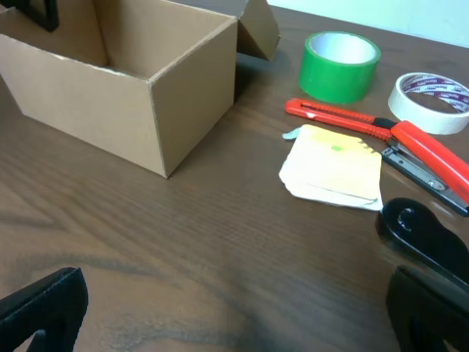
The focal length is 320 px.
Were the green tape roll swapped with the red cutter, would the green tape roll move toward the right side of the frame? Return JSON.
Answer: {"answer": "yes"}
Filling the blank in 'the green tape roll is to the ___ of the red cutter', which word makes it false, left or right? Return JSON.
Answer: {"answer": "right"}
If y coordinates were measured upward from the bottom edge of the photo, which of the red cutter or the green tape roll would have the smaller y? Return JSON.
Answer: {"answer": "the red cutter"}
